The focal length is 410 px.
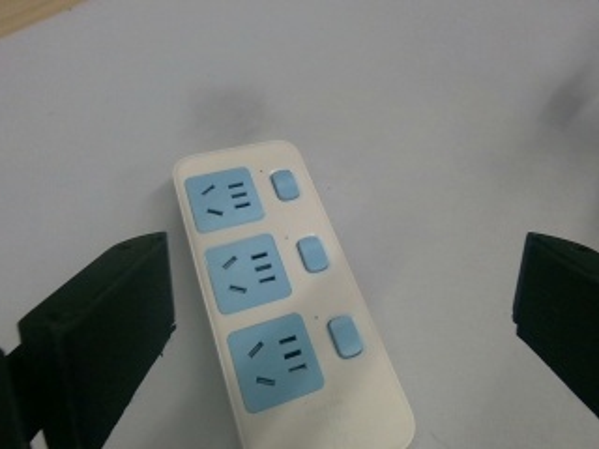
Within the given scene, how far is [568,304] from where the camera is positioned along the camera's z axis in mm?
77

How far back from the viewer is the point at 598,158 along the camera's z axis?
0.982 feet

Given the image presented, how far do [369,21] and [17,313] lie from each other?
326mm

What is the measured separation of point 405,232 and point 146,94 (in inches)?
7.61

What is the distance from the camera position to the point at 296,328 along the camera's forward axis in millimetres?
182

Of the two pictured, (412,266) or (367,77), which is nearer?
(412,266)

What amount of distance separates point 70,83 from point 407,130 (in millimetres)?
231

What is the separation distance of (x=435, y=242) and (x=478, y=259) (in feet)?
0.091

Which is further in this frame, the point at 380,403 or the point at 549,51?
the point at 549,51

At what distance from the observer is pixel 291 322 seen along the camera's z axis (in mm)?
182

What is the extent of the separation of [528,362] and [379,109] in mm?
189

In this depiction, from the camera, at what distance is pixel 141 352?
0.082 metres

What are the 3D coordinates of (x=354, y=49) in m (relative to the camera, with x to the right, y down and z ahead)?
(0.044, -0.140, 0.324)

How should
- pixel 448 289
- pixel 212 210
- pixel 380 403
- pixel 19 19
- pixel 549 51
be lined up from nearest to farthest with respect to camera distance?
pixel 380 403 → pixel 212 210 → pixel 448 289 → pixel 19 19 → pixel 549 51

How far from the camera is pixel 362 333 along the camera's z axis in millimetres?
185

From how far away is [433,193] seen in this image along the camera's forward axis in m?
0.264

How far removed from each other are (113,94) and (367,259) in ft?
0.651

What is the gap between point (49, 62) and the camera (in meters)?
0.278

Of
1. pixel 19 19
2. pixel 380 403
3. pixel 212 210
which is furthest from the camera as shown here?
pixel 19 19

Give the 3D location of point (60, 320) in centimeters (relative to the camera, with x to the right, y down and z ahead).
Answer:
(-3.6, 1.5, 6.2)

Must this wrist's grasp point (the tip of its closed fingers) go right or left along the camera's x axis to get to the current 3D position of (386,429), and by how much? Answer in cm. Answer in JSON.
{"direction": "right", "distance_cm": 2.4}

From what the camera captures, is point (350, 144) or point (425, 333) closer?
point (425, 333)

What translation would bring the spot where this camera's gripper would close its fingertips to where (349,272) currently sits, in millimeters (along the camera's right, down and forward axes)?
(13, 16, 86)

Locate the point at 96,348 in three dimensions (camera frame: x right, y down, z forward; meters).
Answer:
(-0.033, 0.021, 0.067)

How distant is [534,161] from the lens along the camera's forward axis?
0.948 ft

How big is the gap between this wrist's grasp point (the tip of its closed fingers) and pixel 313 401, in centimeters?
8.6

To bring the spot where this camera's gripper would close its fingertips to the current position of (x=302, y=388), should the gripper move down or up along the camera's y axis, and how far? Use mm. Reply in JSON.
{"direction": "down", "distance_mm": 61}
